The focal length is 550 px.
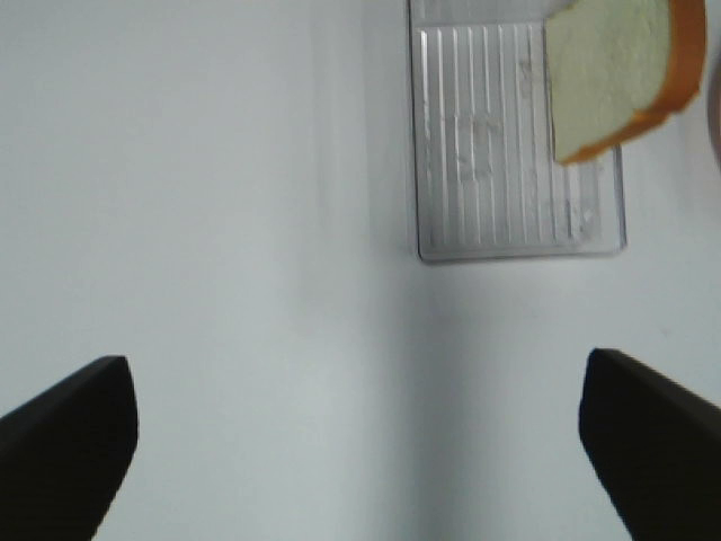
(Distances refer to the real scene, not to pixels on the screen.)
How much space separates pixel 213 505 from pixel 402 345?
0.172 meters

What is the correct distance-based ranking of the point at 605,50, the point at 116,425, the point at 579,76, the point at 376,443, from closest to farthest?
the point at 116,425 < the point at 605,50 < the point at 579,76 < the point at 376,443

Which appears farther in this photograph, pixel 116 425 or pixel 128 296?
pixel 128 296

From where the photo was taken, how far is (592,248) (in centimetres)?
40.3

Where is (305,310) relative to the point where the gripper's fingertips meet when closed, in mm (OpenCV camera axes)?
(-38, 15, 280)

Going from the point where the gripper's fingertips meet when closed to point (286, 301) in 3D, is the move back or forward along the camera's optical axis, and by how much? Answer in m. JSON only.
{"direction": "forward", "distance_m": 0.280}

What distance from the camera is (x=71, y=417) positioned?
0.313 feet

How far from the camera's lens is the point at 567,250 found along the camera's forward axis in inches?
15.89

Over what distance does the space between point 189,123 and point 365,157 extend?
13.2 centimetres

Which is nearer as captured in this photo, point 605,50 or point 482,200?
point 605,50

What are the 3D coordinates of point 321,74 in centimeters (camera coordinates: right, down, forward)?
(-2.7, -12.6, 41.2)

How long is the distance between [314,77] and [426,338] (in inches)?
8.19

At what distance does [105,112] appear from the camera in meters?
0.412

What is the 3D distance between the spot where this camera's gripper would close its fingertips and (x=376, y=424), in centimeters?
29.0

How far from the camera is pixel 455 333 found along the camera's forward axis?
39.9 cm

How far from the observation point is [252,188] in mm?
407

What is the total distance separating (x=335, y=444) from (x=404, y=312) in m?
0.105

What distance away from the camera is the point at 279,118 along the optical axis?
410 millimetres

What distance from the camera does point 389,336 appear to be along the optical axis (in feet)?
1.309

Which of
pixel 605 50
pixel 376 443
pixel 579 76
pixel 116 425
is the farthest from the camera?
pixel 376 443

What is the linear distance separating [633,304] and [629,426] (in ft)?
1.086

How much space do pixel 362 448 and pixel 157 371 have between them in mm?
155

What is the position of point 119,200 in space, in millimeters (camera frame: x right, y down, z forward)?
(-173, -33, 407)

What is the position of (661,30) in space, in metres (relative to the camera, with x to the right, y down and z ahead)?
(0.147, -0.104, 0.272)

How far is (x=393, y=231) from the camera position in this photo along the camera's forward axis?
40.4cm

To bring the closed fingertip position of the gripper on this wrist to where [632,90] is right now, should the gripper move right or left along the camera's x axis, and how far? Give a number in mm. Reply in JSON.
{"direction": "right", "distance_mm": 146}
